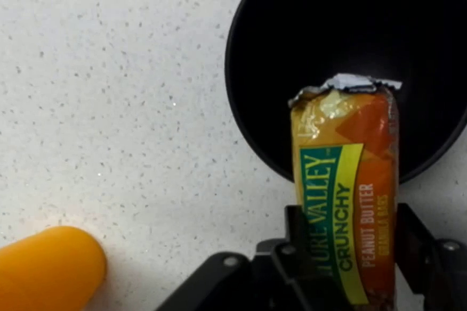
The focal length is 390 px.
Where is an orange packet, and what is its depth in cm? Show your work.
Pixel: (345, 113)
Edge pixels: (296, 192), (396, 193)
Apparent size = √((396 - 296)² + (193 - 192)²) = 100 px
True size ≈ 3.8 cm
Distance = focal length × true size / apparent size = 390 × 3.8 / 100 = 14.8 cm
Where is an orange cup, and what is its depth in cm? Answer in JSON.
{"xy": [10, 299], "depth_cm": 19.7}
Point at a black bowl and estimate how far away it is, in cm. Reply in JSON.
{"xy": [300, 40], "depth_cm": 22.0}
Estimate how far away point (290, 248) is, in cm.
12.7
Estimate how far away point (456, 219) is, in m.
0.27
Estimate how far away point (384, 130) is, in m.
0.14
